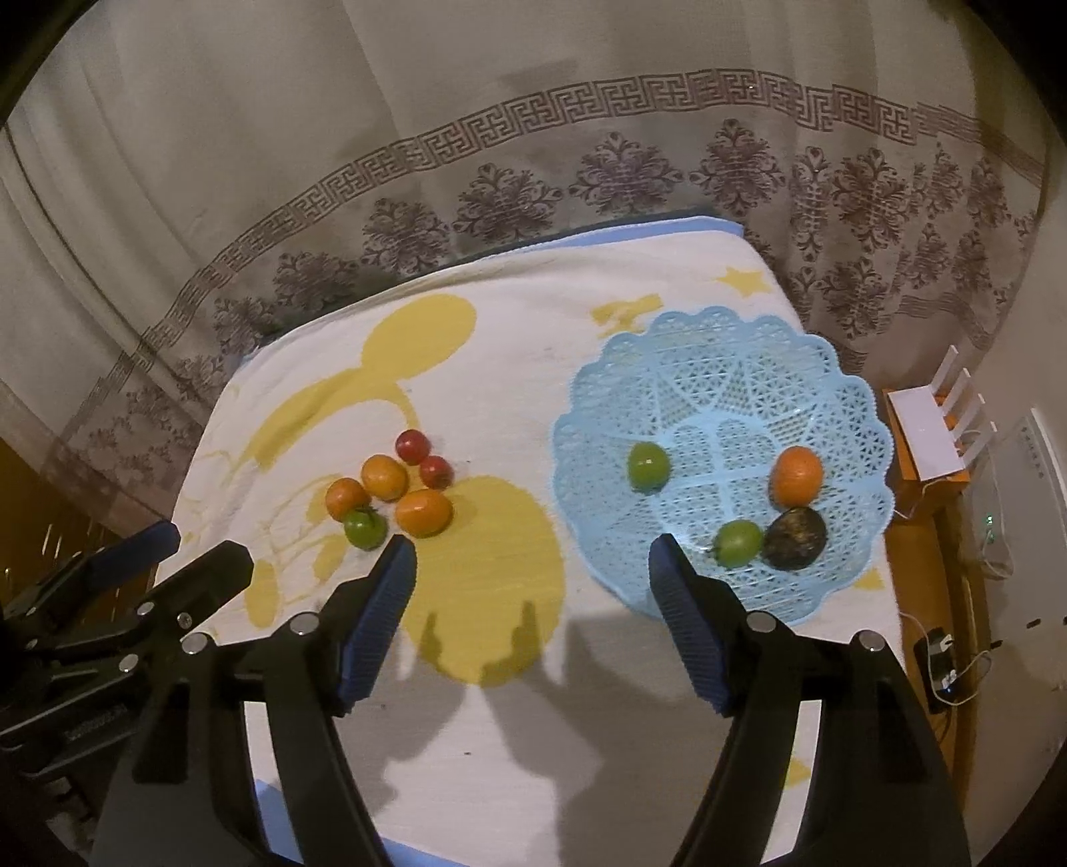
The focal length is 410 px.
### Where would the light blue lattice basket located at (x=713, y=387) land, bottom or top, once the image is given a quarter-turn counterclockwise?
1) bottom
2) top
2)

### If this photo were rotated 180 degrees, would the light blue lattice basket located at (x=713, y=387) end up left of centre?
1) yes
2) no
1)

